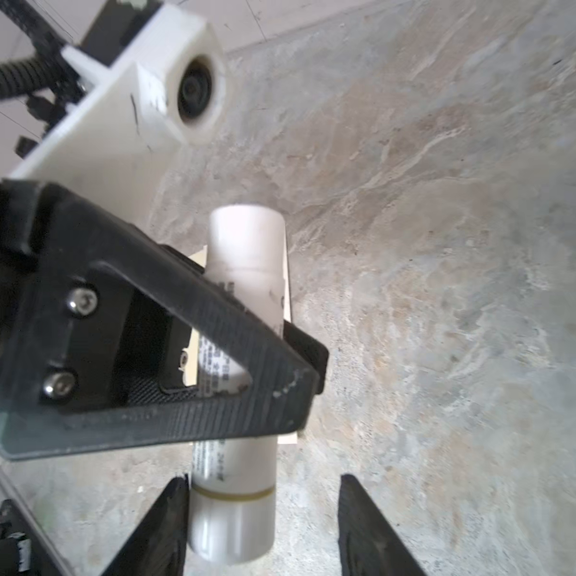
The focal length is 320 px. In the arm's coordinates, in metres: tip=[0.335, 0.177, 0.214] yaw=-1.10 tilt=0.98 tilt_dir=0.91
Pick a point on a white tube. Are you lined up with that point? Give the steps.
White tube: at (245, 259)
Where the gripper would land if lowered vertically: (252, 495)
Error right in the image ≈ 0.014 m (measured parallel to the ground, though from here the point appears left of the landing spot)
Error up in the image ≈ 0.058 m
Image right, in the arm's axes = (cos(yaw), sin(yaw)) = (cos(-1.10), sin(-1.10)) = (0.454, -0.891)
Image up, in the arm's axes = (-sin(yaw), cos(yaw)) = (0.891, 0.454)
Move = error right * image right + error up * image up = 0.014 * (0.454, -0.891) + 0.058 * (0.891, 0.454) = (0.058, 0.014) m
Goal = tip + move = (0.335, 0.177) + (0.058, 0.014) = (0.393, 0.191) m
Length of the move = sqrt(0.058^2 + 0.014^2) = 0.060 m
Lined up (within 0.02 m)? 0.060 >= 0.02, so no
